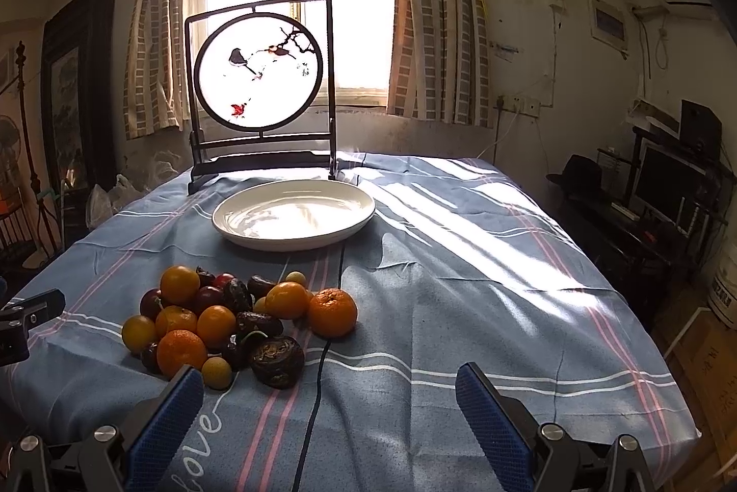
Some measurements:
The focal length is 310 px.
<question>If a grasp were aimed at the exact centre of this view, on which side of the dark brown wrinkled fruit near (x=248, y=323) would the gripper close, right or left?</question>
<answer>Right.</answer>
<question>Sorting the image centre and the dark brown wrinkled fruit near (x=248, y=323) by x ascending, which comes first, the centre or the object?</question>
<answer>The object.</answer>
